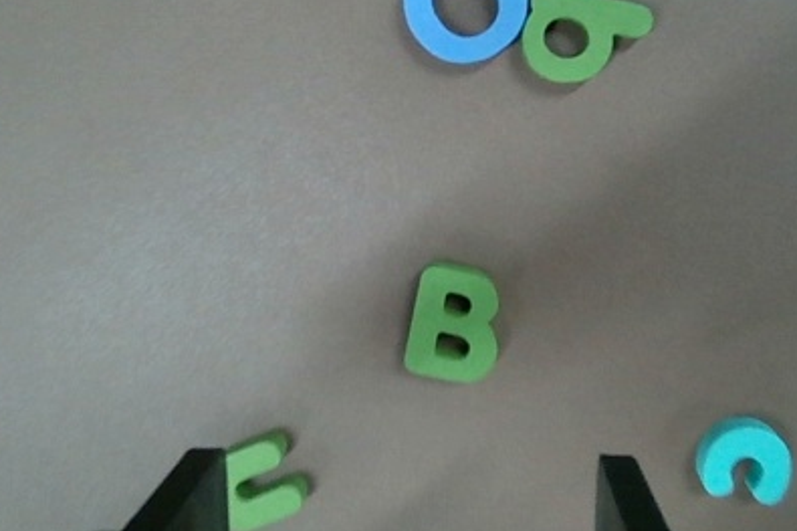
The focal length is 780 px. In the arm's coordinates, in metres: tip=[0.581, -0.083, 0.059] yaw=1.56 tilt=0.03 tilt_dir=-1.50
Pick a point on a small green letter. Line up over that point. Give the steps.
Small green letter: at (450, 346)
Spot straight below the gripper: (430, 404)
Error right in the image ≈ 0.006 m
Error up in the image ≈ 0.017 m
Image right, in the arm's axes = (cos(yaw), sin(yaw)) = (cos(1.56), sin(1.56)) = (0.011, 1.000)
Image up, in the arm's axes = (-sin(yaw), cos(yaw)) = (-1.000, 0.011)
Move = error right × image right + error up × image up = 0.006 × (0.011, 1.000) + 0.017 × (-1.000, 0.011) = (-0.017, 0.006) m
New position = tip + move = (0.581, -0.083) + (-0.017, 0.006) = (0.564, -0.077) m
Length of the move = √((-0.017)² + 0.006²) = 0.018 m
Lined up already (within 0.02 m)? 0.018 < 0.02, so yes
